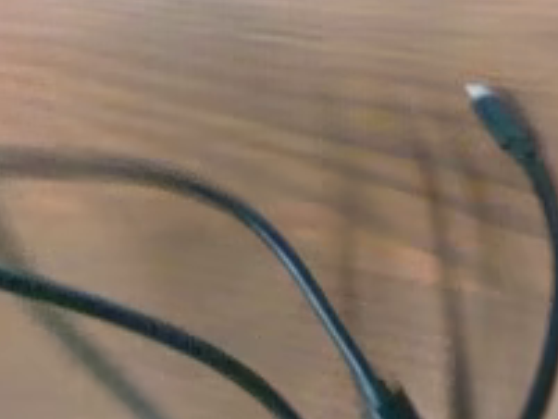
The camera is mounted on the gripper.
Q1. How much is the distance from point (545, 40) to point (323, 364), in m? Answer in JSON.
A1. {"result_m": 0.137}

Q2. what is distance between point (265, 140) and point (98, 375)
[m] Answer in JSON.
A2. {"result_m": 0.109}

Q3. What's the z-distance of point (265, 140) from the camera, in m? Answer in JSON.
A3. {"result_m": 0.365}

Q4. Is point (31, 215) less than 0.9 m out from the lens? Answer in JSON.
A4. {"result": true}

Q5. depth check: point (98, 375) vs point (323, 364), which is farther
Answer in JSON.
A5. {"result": "point (98, 375)"}

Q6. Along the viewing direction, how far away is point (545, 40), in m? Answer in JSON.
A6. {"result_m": 0.311}

